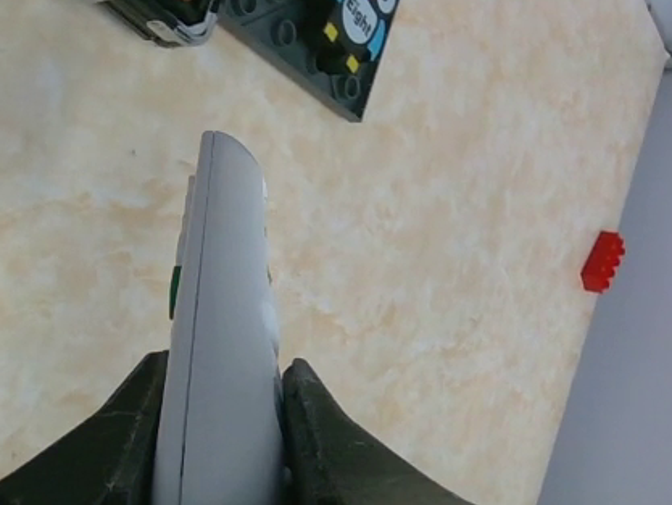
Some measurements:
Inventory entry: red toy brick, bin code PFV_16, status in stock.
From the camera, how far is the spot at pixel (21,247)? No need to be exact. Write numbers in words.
twenty-eight centimetres

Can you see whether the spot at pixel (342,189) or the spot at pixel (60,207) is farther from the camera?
the spot at pixel (342,189)

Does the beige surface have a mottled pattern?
Yes, the beige surface has a mottled pattern.

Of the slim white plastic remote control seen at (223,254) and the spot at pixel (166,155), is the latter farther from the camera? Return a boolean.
true

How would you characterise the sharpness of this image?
Somewhat soft.

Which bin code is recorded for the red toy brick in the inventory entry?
The recorded bin code is PFV_16.

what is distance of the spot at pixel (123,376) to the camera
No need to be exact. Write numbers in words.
thirty-three centimetres

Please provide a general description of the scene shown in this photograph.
Two dark gripper fingers hold a pale grey, elongated plastic object above a mottled beige surface. A small red toy brick lies near the right edge of the surface, and a dark studded plate with a printed piece on it is partly visible at the top. Another dark object with a metallic-looking part is cut off at the upper left.

